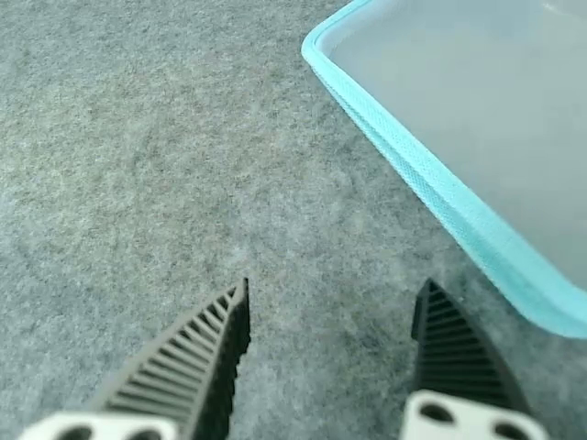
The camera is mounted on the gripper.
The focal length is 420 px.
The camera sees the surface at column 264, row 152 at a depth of 7.3 in.
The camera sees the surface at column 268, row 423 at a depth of 5.7 in.
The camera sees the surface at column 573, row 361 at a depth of 5.4 in.
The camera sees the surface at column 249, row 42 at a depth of 8.7 in.
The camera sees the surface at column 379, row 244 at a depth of 6.3 in.
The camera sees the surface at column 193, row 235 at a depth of 7.0 in.
